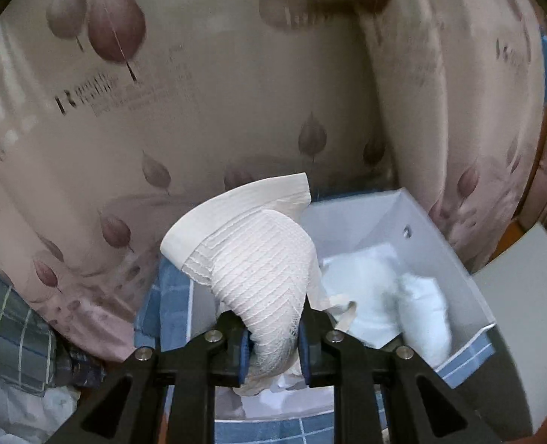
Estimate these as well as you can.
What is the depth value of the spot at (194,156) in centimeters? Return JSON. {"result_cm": 37.7}
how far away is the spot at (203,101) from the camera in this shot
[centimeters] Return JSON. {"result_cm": 30.5}
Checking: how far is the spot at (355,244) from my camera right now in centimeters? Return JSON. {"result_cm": 34.7}
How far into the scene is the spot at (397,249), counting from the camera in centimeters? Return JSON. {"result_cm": 33.3}
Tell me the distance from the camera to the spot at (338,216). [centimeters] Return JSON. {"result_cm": 30.9}
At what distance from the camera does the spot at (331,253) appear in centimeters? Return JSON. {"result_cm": 34.8}
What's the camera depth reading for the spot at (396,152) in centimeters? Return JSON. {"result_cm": 30.2}
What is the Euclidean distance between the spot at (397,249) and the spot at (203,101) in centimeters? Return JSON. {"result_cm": 38.1}
